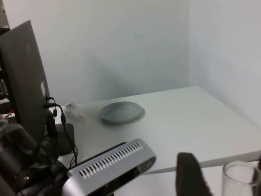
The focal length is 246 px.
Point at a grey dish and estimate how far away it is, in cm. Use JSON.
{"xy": [121, 112], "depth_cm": 95.5}
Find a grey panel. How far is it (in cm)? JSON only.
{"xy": [24, 81], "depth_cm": 58.3}
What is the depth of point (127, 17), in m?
1.078
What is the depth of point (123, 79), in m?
1.207
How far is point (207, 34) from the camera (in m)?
0.974
